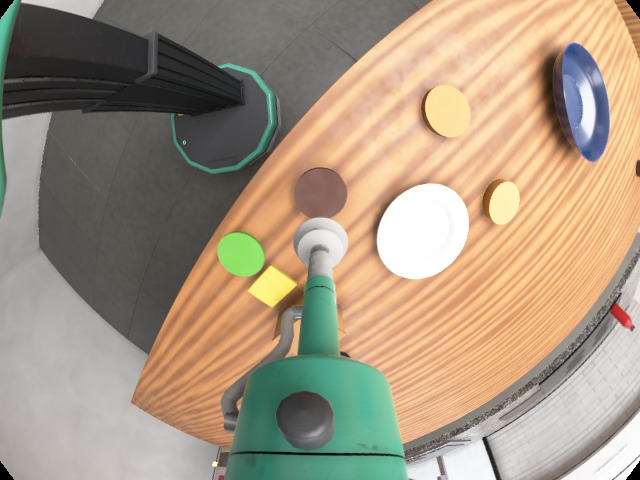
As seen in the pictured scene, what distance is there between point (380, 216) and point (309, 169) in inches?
6.14

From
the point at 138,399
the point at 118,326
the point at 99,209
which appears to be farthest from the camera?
the point at 118,326

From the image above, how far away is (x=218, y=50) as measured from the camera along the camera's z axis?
0.95 meters

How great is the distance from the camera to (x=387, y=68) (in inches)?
12.21

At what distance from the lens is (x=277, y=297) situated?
0.49 m

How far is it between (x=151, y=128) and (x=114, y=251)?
116.3 centimetres

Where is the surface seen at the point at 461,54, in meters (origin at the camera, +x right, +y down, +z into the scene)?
(0.265, -0.348, 0.284)

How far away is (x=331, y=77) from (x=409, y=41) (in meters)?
0.95

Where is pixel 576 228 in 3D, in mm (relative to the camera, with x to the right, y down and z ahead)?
(838, -38, 431)

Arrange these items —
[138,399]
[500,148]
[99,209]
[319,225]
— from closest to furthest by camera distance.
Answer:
[319,225], [500,148], [138,399], [99,209]

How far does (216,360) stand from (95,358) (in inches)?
101.42

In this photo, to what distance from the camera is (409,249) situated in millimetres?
449

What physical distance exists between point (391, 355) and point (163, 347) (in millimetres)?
739

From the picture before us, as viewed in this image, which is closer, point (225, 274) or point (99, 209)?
point (225, 274)

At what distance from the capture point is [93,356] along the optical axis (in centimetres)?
151.5

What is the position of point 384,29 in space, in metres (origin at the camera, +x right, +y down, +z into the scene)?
(0.366, -1.196, 0.914)

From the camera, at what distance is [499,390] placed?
2.769 ft

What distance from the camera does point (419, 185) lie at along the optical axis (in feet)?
1.24

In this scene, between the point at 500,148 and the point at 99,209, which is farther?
the point at 99,209

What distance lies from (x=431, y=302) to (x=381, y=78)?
499 mm

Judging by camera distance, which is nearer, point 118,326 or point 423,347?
point 423,347

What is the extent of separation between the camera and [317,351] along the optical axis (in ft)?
0.27

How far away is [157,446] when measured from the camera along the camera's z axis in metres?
1.35
